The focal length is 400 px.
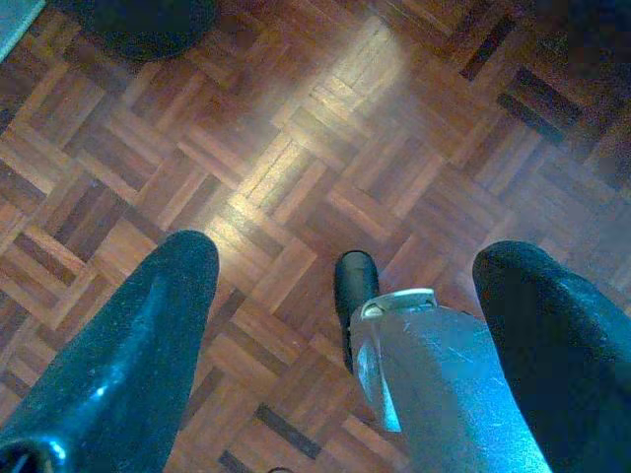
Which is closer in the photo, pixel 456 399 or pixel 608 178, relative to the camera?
pixel 456 399

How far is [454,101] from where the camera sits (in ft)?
2.124

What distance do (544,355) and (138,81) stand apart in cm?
74.2

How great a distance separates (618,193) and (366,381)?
562 mm

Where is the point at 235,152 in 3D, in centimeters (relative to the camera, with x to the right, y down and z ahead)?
(-13.6, -13.8, 66.0)

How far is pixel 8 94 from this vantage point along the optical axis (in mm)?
682

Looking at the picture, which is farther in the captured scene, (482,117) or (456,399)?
(482,117)

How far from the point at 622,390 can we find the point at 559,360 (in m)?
0.013

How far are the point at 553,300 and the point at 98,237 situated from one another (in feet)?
2.384

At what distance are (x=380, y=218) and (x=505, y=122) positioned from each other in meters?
0.258

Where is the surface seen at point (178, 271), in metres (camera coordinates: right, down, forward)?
(-0.027, 0.007, 0.077)

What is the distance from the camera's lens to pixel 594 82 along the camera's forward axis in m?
0.640

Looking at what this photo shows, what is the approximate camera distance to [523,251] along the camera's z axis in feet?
0.291

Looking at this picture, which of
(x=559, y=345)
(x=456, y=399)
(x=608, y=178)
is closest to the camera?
(x=559, y=345)

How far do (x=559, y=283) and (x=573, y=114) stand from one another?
28.01 inches

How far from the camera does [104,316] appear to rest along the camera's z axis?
0.063 meters

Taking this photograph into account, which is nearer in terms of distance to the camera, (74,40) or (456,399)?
(456,399)

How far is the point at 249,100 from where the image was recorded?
0.661 m

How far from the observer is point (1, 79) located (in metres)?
0.682

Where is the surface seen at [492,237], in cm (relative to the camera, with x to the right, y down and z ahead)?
(28.8, 0.5, 64.8)

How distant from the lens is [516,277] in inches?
3.32

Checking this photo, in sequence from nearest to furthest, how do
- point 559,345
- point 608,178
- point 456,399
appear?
point 559,345 < point 456,399 < point 608,178

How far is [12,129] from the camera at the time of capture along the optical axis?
680 millimetres
